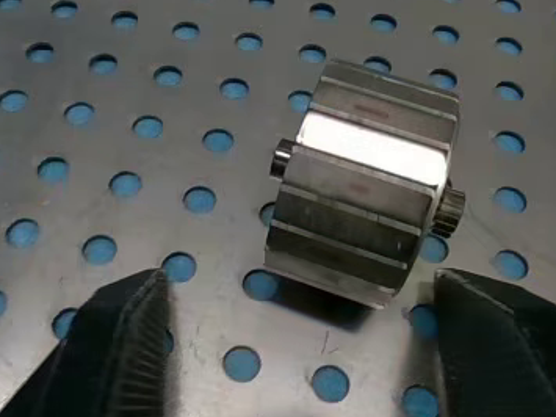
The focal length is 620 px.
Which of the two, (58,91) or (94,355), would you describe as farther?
(58,91)

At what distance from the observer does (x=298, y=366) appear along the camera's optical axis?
0.106 m

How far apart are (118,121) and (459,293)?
76 mm

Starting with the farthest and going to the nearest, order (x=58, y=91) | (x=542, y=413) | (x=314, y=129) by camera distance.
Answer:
(x=58, y=91) > (x=314, y=129) > (x=542, y=413)

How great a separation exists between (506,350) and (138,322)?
0.155 ft

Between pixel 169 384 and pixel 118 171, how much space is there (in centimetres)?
4.5

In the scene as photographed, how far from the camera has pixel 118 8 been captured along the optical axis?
0.484 feet

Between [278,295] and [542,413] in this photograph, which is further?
[278,295]

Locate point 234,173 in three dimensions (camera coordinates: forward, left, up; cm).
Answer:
(12.5, 0.9, 0.7)

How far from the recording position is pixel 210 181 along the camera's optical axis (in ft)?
0.405

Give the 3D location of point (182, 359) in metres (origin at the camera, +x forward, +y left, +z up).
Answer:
(0.104, 0.016, -0.026)

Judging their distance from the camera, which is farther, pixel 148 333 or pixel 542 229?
pixel 542 229

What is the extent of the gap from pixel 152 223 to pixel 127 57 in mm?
45

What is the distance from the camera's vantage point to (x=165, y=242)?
0.115m

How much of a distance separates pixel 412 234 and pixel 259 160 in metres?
0.042

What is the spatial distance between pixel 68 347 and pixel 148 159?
58mm

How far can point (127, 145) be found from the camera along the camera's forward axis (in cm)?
12.6

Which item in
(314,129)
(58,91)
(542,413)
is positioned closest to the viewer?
(542,413)

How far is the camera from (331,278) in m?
0.100

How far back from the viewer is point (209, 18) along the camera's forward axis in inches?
5.85

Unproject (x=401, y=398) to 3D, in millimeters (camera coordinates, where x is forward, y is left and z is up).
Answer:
(105, -21, -32)

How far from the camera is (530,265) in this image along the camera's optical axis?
12.0cm

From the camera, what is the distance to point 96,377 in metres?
0.068
